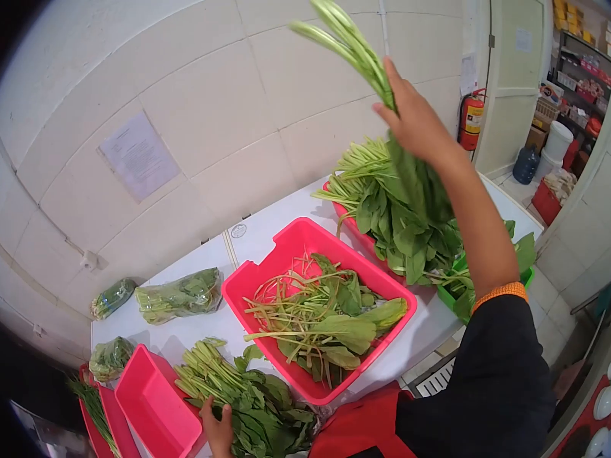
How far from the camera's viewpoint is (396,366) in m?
0.539

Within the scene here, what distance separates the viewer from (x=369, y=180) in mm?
656

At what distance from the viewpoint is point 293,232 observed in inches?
28.62

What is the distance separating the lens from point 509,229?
0.542 m

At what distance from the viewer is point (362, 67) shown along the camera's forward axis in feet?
0.899

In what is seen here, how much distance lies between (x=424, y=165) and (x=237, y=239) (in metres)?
0.814

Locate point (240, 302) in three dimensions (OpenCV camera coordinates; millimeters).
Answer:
(-205, 223, 682)

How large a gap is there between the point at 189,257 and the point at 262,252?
40.3 centimetres

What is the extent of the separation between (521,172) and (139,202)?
3.263m

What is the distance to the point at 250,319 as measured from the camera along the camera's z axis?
25.14 inches

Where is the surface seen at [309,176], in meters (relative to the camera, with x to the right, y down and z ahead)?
(0.015, -0.241, 1.060)

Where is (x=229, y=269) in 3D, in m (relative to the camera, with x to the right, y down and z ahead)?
(-0.299, 0.155, 0.877)

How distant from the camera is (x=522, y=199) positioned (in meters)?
1.710

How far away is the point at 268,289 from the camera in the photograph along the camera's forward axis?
76.4cm

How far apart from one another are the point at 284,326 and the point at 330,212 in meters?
0.482

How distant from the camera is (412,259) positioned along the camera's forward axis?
1.593 feet

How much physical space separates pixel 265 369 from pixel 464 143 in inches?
69.95

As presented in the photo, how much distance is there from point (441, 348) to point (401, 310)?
0.665ft
